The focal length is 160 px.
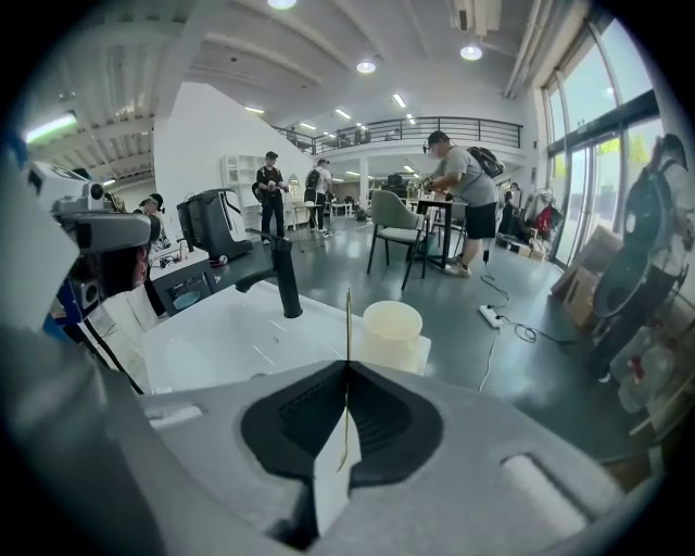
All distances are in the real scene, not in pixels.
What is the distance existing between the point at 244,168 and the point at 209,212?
186.3cm

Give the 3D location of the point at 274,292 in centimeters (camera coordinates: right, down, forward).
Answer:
(-21.9, 4.1, 44.7)

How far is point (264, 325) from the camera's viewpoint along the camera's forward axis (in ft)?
1.108

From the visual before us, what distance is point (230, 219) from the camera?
6.473ft

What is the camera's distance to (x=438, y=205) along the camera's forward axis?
156.2 centimetres

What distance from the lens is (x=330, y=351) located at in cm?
27.7

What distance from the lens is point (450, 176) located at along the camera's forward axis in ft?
3.903

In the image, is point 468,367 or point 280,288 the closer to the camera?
point 280,288

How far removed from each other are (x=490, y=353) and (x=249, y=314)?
1174mm

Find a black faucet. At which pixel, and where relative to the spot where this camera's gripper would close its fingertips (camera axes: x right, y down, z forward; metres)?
(286,276), offset (-0.120, -0.057, 0.205)

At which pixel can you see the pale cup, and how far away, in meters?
[390,332], 0.199 meters

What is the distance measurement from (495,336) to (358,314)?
37.42 inches

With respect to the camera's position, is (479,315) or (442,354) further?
(479,315)

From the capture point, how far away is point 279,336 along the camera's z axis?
31.2cm

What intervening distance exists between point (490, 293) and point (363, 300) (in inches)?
48.03

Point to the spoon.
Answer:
[349,316]

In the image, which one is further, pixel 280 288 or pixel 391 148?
pixel 391 148

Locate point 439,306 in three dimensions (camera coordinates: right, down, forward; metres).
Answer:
(0.684, 0.217, 1.145)

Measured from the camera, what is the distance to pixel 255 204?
3.195 m

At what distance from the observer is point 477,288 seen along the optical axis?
1.358 metres
